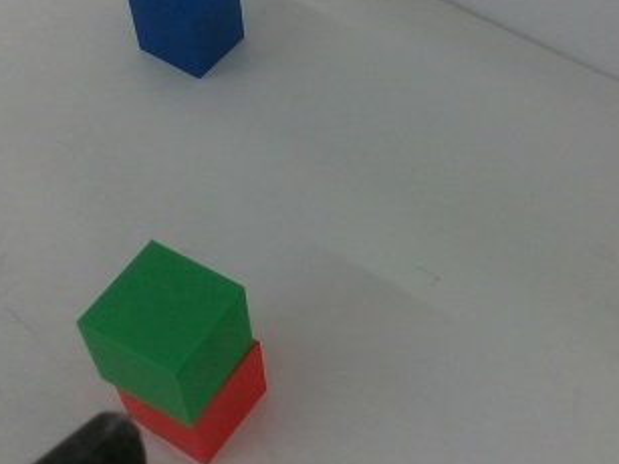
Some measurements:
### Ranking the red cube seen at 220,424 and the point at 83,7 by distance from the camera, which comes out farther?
the point at 83,7

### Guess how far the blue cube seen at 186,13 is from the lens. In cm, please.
roughly 57.5cm

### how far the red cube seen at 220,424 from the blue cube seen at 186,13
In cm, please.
roughly 26.5cm

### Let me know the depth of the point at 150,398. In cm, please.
roughly 41.8cm

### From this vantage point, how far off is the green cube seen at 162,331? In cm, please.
roughly 38.8cm

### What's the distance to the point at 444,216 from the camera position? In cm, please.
roughly 54.7cm

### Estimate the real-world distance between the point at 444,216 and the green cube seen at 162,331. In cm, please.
roughly 22.0cm

